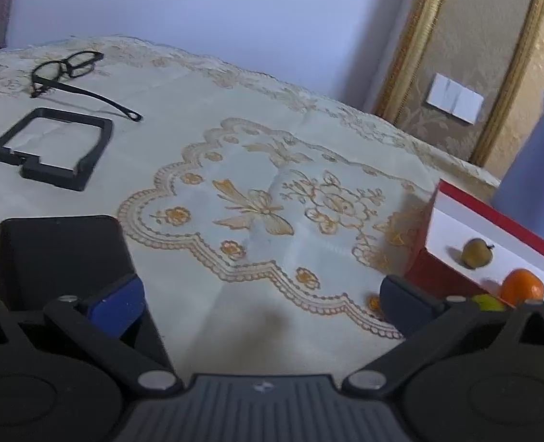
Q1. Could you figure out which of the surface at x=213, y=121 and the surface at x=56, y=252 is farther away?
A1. The surface at x=213, y=121.

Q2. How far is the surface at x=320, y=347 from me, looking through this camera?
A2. Approx. 19cm.

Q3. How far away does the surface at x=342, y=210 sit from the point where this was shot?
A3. Approx. 32cm.

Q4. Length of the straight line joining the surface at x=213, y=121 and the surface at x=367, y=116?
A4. Approx. 39cm.

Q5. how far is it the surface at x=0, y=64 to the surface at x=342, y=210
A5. Approx. 50cm.

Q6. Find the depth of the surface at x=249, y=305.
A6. Approx. 20cm.

